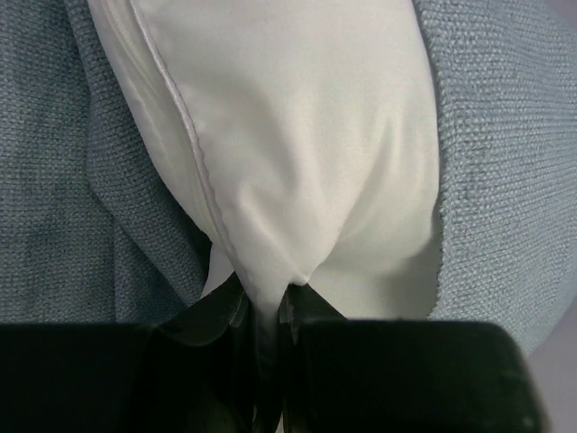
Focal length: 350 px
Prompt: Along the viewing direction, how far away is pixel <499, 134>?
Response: Looks like 14.1 centimetres.

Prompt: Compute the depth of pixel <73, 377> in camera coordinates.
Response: Its depth is about 2.9 centimetres.

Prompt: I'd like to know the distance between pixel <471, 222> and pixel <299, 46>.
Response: My estimate is 9.7 centimetres.

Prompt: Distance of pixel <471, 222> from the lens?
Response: 14.2 centimetres from the camera.

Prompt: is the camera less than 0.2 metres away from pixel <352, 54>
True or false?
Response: True

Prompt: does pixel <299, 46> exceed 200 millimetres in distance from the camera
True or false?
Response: False

